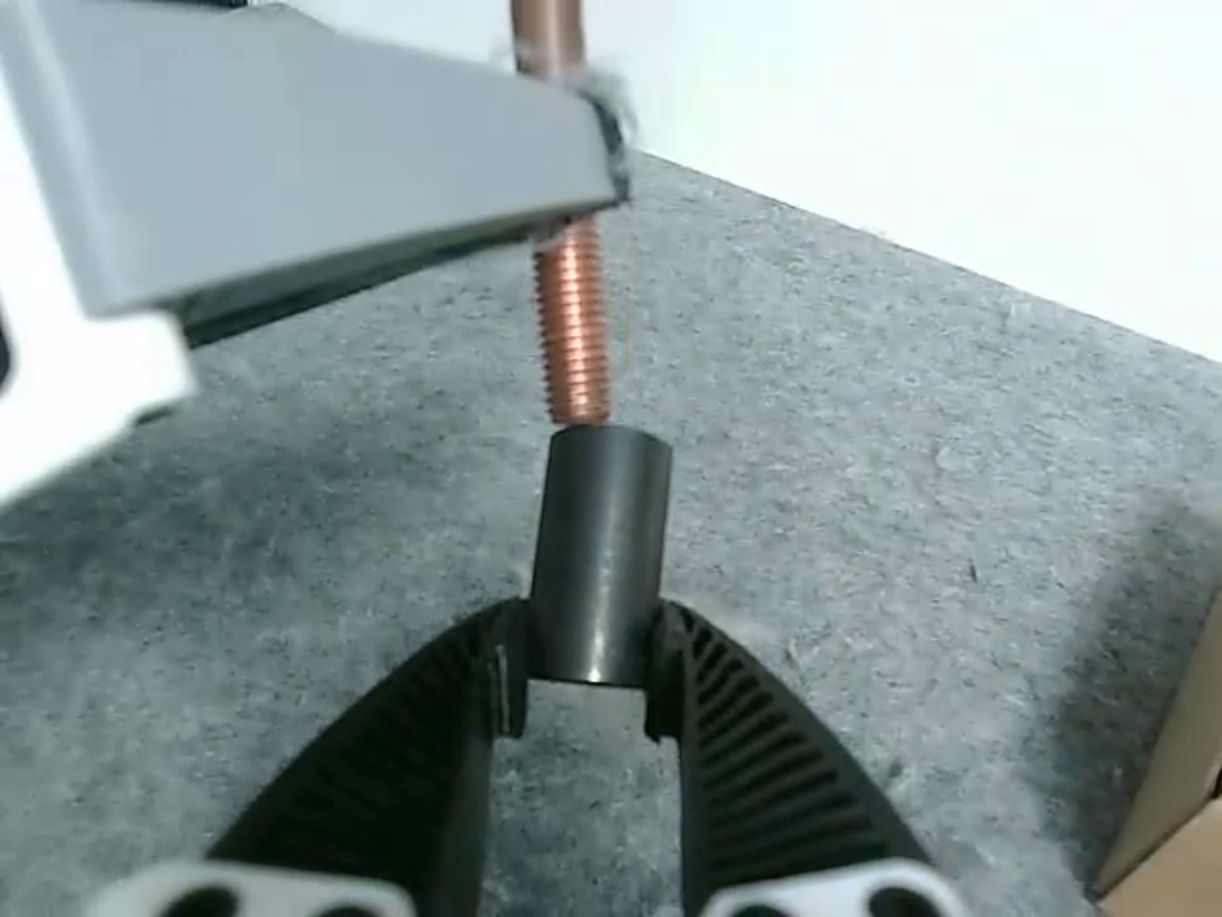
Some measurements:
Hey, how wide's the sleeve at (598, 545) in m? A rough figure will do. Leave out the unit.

0.02

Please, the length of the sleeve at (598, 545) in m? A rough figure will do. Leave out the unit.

0.04

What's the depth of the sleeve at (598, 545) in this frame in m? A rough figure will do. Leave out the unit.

0.12

